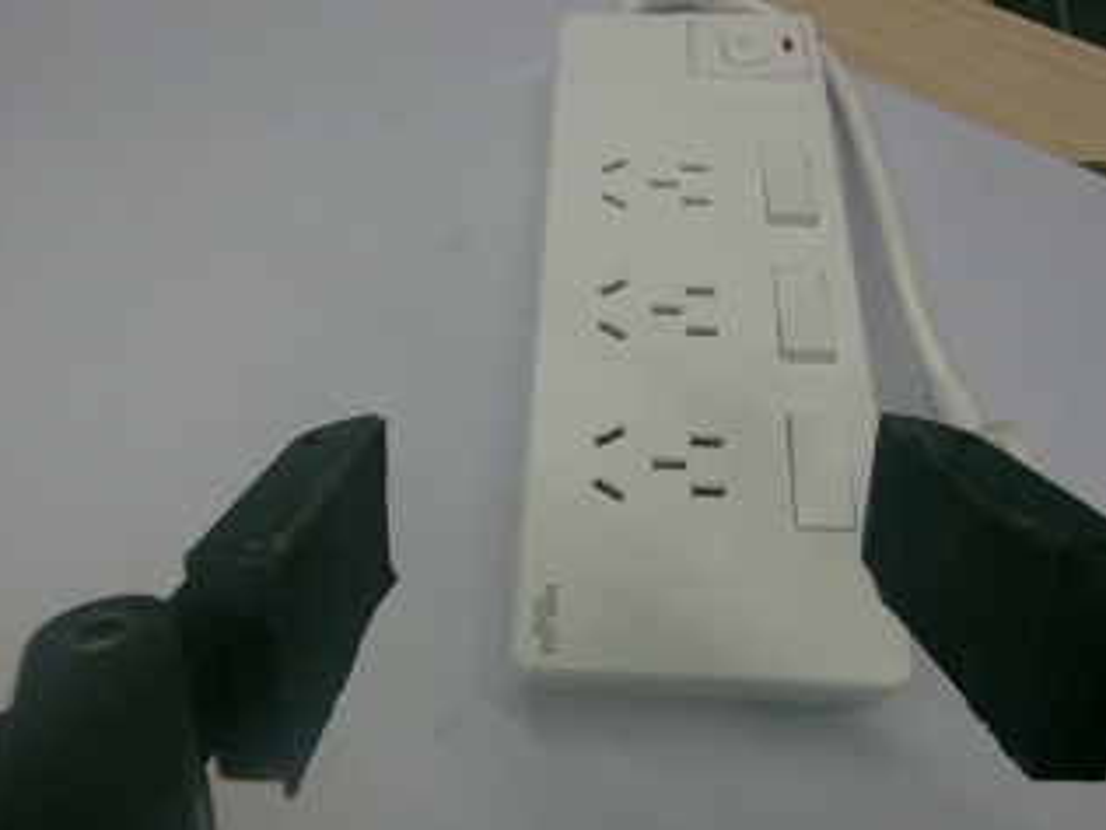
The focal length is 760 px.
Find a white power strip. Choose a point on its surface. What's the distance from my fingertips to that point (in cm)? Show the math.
Where the fingertips would meet: pixel (618, 463), depth ≈ 11.2 cm
White power strip: pixel (698, 586), depth ≈ 16.8 cm
Forward = object depth − fingertip depth = 16.8 − 11.2 = 5.6 cm
Right of the fingertips ≈ 2.2 cm
Down from the fingertips ≈ 3.0 cm
Distance = √(forward² + right² + down²) = √(5.6² + 2.2² + 3.0²) = 6.7 cm
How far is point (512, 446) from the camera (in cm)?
21.2
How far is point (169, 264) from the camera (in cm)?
24.5
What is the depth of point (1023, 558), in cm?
7.2
